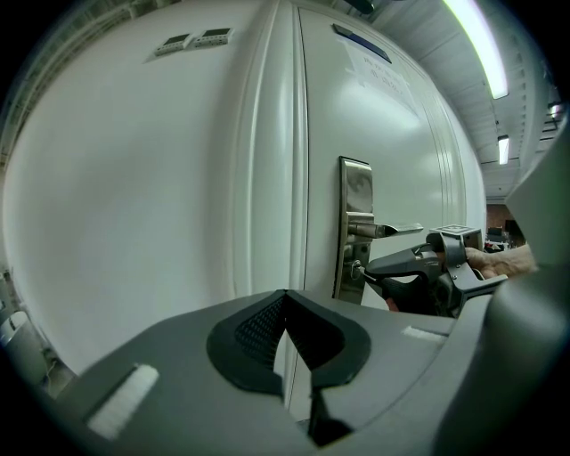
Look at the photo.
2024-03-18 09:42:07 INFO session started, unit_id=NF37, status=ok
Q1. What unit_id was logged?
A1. NF37

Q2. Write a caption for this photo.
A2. A hand-held gripper reaches toward the lock of a closed door, seen through a fisheye lens.

Q3. What's nearer the camera in this picture, the point at 162,271 or the point at 378,240?
A3. point at 162,271

Q4. I'd like to know the distance between the point at 245,172 and the plate at 355,222. (in centimeters) Roughly is fine.
A4. 19

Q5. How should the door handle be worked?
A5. Grip the lever firmly, turn it gently, and then move the door slowly without forcing it.

Q6. From where this photo was taken, how far away is the plate at 355,222? (in centimeters) Roughly is fine.
A6. 22

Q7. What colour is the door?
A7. The door is white.

